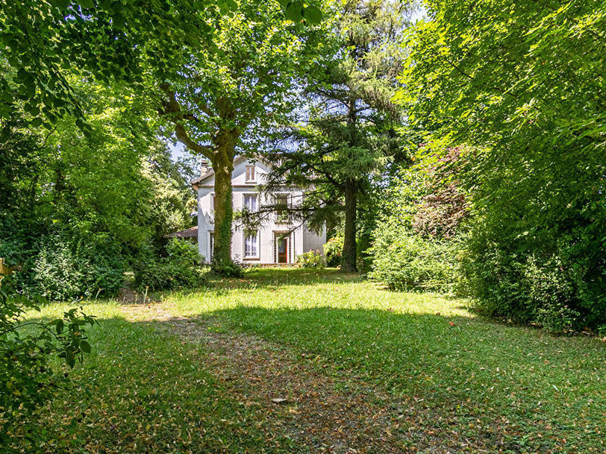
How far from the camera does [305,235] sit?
30.3 m

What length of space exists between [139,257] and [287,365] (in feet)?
32.4

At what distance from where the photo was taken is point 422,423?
3844 mm

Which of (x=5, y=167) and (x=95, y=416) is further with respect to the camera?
(x=5, y=167)

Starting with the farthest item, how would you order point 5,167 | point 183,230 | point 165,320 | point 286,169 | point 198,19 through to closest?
point 183,230, point 286,169, point 5,167, point 165,320, point 198,19

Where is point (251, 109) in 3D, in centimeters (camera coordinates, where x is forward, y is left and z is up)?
(1497, 222, 475)

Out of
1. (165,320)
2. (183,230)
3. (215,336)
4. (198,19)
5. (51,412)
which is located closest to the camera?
(51,412)

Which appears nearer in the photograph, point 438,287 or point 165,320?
point 165,320

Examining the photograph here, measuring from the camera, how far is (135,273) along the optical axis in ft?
41.6

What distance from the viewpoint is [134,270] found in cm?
1268

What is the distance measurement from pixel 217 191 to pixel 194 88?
15.6 ft

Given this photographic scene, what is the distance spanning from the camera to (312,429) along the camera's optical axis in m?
3.56

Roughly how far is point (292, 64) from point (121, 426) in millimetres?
12847

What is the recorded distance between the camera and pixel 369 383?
4.77 metres

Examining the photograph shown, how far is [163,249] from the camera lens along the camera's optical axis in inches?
893

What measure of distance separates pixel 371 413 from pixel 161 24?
4.89 meters

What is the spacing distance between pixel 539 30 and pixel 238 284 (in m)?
11.9

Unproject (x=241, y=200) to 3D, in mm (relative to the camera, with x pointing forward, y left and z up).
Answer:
(29006, 5158, 2086)

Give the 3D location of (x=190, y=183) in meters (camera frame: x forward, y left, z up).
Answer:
(32.52, 10.51, 3.97)

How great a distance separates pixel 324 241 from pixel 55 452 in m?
28.1

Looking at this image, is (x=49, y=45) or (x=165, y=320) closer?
(x=49, y=45)

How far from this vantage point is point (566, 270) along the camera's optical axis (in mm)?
8401

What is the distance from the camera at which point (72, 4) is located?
3.80 meters
